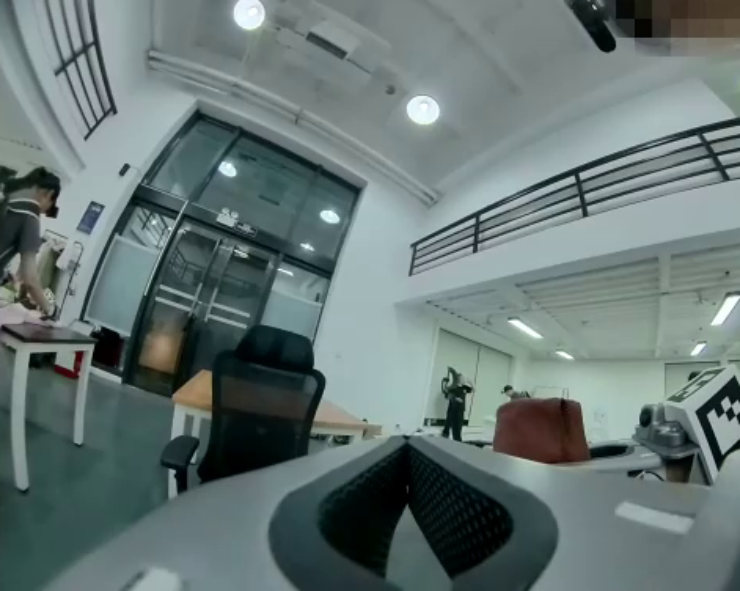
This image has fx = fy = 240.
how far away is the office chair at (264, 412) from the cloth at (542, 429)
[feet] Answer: 3.5 ft
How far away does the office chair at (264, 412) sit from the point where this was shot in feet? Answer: 3.1 ft
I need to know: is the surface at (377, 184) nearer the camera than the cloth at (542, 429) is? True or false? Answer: False
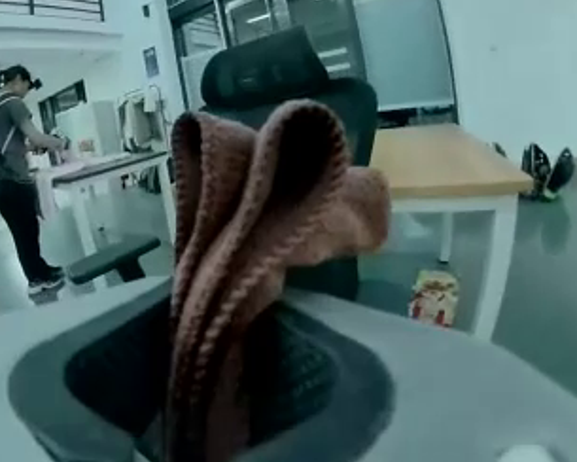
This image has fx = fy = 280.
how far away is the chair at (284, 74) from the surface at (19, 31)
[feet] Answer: 13.5 ft
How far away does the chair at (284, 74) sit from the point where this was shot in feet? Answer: 2.0 ft
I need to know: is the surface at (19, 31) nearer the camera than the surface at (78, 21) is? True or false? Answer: True
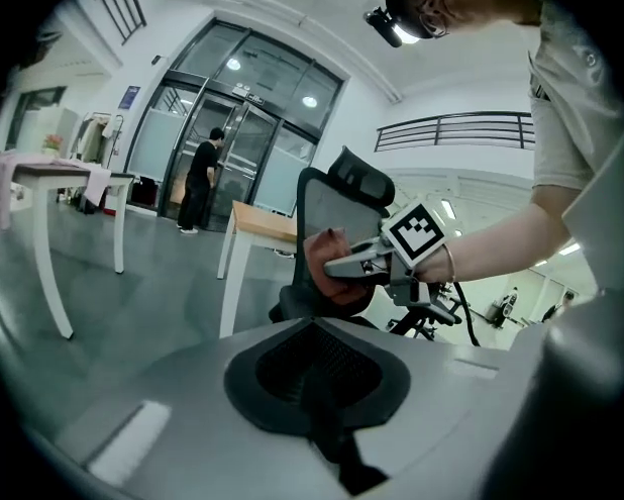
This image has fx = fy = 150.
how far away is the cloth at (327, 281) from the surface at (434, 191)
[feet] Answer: 14.9 ft
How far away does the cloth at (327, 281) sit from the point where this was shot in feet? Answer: 0.9 ft
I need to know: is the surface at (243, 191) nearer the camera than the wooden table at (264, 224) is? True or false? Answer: False
